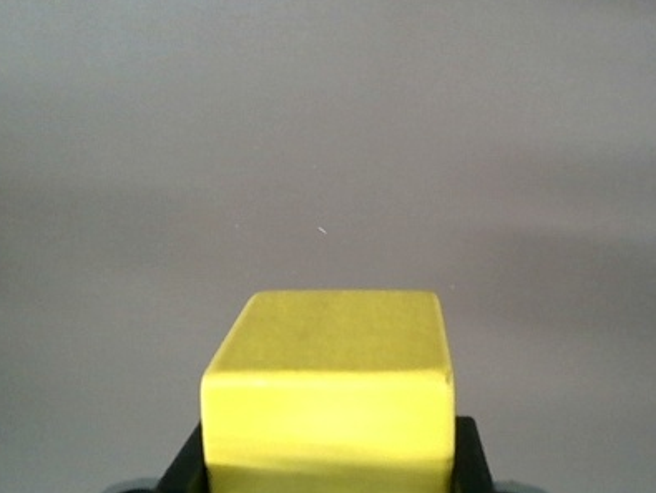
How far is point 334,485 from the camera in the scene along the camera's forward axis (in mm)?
129

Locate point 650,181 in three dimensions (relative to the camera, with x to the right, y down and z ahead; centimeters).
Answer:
(21.7, -4.3, 41.3)

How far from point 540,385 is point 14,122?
1.392 ft

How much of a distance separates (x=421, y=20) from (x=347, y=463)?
1.108 ft

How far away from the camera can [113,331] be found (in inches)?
20.02

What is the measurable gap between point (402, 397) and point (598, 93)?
1.132ft

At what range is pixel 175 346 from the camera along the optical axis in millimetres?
505

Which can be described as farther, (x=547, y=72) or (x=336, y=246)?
(x=336, y=246)

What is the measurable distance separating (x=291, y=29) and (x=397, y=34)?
0.07 m

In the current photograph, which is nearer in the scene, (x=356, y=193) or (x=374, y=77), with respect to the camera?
(x=374, y=77)

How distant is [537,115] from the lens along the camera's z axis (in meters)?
0.41

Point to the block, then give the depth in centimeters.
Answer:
(326, 440), 12.8 centimeters

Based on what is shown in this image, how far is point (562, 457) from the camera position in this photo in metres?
0.49

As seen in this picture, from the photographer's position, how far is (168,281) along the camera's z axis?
0.49 m

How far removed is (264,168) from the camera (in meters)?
0.45

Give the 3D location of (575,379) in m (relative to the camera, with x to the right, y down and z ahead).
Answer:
(0.184, 0.099, 0.467)

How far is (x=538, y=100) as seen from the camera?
407 mm

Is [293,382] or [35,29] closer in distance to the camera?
[293,382]
